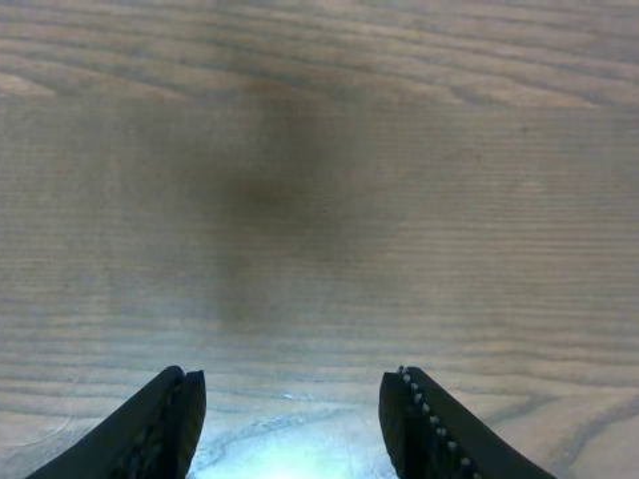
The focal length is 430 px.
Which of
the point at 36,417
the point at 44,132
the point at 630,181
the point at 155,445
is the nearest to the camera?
the point at 155,445

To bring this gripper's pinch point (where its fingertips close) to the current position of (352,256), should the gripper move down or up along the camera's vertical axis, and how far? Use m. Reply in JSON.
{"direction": "up", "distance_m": 0.024}

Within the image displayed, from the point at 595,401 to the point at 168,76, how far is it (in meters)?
0.315

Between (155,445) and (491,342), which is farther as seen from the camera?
(491,342)

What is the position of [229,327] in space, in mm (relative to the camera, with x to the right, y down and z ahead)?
(-49, 48, 234)

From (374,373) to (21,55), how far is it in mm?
276

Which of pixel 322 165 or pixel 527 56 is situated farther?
pixel 527 56

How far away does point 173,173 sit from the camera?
24.5cm

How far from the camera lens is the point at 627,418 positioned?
25.7 centimetres

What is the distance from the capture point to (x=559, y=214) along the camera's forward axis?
0.275 meters

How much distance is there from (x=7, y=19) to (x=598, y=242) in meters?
0.385

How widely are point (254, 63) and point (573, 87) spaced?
21.0cm

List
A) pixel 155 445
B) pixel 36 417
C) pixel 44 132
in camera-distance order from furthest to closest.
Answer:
1. pixel 44 132
2. pixel 36 417
3. pixel 155 445

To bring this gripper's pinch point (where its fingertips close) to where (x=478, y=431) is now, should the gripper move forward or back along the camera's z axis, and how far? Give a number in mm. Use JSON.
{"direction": "back", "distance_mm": 27}

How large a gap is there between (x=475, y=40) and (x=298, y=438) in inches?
10.63

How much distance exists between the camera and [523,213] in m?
0.272

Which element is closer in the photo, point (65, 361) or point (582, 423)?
point (65, 361)

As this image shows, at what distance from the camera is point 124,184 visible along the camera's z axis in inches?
9.43

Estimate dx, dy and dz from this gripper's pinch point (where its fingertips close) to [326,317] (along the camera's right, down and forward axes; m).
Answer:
(0.010, 0.010, 0.148)

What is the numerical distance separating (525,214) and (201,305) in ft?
0.659

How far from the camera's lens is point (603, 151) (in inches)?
11.33

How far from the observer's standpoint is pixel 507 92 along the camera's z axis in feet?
0.938

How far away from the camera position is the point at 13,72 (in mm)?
242

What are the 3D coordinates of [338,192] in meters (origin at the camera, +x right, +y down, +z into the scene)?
(0.011, -0.028, 0.257)

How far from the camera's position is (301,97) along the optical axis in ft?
0.869

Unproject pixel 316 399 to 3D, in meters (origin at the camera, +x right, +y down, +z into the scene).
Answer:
(-0.002, 0.087, 0.234)

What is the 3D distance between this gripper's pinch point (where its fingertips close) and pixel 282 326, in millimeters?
145
